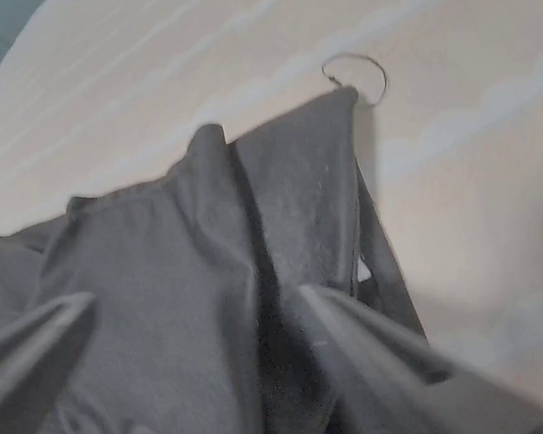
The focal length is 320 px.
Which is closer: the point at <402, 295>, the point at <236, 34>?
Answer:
The point at <402, 295>
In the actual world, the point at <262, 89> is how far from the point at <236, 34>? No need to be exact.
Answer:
66 mm
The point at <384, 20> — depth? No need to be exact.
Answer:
155 mm
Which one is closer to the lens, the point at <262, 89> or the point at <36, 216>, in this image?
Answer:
The point at <262, 89>
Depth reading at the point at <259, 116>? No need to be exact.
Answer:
175 mm
